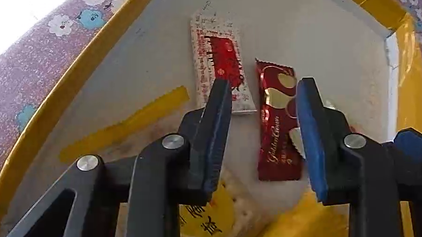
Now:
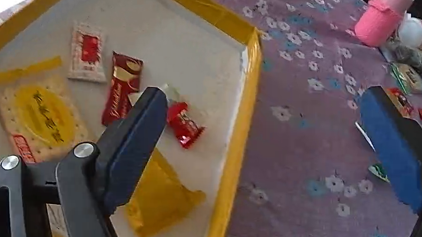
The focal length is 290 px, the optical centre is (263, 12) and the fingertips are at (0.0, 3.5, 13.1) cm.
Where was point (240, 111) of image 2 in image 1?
[401, 123]
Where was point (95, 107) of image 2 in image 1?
[245, 153]
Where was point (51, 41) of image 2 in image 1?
[161, 55]
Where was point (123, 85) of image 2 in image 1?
[281, 115]
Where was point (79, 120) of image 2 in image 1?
[235, 189]
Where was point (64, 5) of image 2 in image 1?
out of view
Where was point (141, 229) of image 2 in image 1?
out of view
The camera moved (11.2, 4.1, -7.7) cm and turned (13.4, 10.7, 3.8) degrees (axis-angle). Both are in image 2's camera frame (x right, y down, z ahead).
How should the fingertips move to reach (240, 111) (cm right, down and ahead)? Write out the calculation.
Same point in image 1: (401, 123)
Lens distortion: too large to triangulate
Estimated depth ≈ 28.7 cm
Right of the camera ≈ -2.3 cm
Down from the camera ≈ 10.3 cm
Offset = (right, down, depth) - fingertips = (-2.3, 10.3, 28.7) - (0.0, 3.5, 13.1) = (-2.3, 6.8, 15.6) cm
Would closing now pinch that exact spot? no
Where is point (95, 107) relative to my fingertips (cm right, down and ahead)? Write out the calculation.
Same point in image 1: (245, 153)
Lens distortion: large, but it mostly cancels out here
With the camera's turn undone = (245, 153) rotated by (-13.4, -10.7, -3.8) degrees = (195, 259)
Shift in y = 259 - 107 = 152 px
Pixels from centre = 259 - 12 = 247 px
Depth = (focal length × move down - pixels from centre × move ahead) / shift = (290 × 4.1 - 247 × (-7.7)) / 152 = (1189 - (-1901.9)) / 152 = 3090.9 / 152 = 20.3 cm
Right of the camera ≈ -14.0 cm
Down from the camera ≈ 7.9 cm
Offset = (right, down, depth) - fingertips = (-14.0, 7.9, 20.3) - (0.0, 3.5, 13.1) = (-14.0, 4.4, 7.2) cm
Would closing now pinch that exact spot? no
